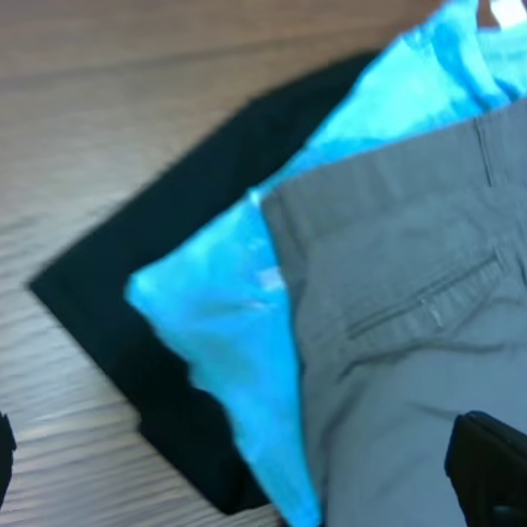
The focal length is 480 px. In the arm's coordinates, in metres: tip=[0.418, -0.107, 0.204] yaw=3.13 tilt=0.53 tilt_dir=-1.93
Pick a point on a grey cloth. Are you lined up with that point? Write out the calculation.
Grey cloth: at (470, 306)
Spot straight below the gripper: (167, 340)
Error right in the picture ~ 0.197 m
Error up in the picture ~ 0.021 m
Picture right, in the arm's axes = (cos(yaw), sin(yaw)) = (cos(3.13), sin(3.13)) = (-1.000, 0.012)
Picture up, in the arm's axes = (-sin(yaw), cos(yaw)) = (-0.012, -1.000)
Move = error right * picture right + error up * picture up = 0.197 * (-1.000, 0.012) + 0.021 * (-0.012, -1.000) = (-0.197, -0.019) m
Goal = tip + move = (0.418, -0.107) + (-0.197, -0.019) = (0.221, -0.126) m
Distance to move = sqrt((-0.197)**2 + (-0.019)**2) = 0.198 m
Lined up (within 0.02 m)? 0.198 >= 0.02, so no
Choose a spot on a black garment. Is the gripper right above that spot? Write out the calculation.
Black garment: at (258, 139)
Spot straight below the gripper: (167, 340)
Error right in the picture ~ 0.057 m
Error up in the picture ~ 0.129 m
Picture right, in the arm's axes = (cos(yaw), sin(yaw)) = (cos(3.13), sin(3.13)) = (-1.000, 0.012)
Picture up, in the arm's axes = (-sin(yaw), cos(yaw)) = (-0.012, -1.000)
Move = error right * picture right + error up * picture up = 0.057 * (-1.000, 0.012) + 0.129 * (-0.012, -1.000) = (-0.059, -0.128) m
Goal = tip + move = (0.418, -0.107) + (-0.059, -0.128) = (0.359, -0.235) m
Distance to move = sqrt((-0.059)**2 + (-0.128)**2) = 0.141 m
Lined up (within 0.02 m)? 0.141 >= 0.02, so no
